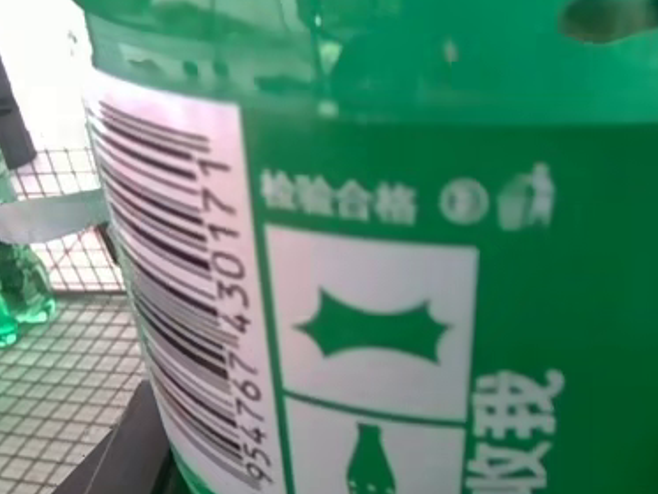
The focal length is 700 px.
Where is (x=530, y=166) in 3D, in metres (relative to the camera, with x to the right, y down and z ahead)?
(0.012, -0.005, 0.041)

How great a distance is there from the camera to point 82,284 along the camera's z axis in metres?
0.446

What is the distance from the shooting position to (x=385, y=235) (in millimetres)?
45

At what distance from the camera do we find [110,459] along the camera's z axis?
0.223 ft

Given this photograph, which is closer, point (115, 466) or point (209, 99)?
point (209, 99)

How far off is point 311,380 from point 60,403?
1.085 ft

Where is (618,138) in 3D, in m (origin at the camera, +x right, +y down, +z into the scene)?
(0.017, -0.006, 0.040)

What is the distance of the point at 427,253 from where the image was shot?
0.145 ft

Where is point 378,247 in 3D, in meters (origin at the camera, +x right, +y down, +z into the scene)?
(0.003, 0.000, 0.045)

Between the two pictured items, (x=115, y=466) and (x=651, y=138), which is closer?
(x=651, y=138)

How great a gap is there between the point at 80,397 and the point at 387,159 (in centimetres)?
34.3

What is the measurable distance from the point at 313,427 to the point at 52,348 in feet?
1.219

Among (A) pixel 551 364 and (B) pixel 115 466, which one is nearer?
(A) pixel 551 364

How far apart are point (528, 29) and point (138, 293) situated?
38mm

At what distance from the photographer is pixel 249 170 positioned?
46mm

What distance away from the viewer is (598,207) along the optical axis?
0.136ft

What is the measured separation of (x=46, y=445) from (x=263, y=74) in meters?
0.322

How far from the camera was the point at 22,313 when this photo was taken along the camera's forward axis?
39.6 cm

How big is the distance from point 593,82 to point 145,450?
0.173 feet

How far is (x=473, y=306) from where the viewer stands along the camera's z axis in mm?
45

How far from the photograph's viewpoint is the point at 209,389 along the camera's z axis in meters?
0.057
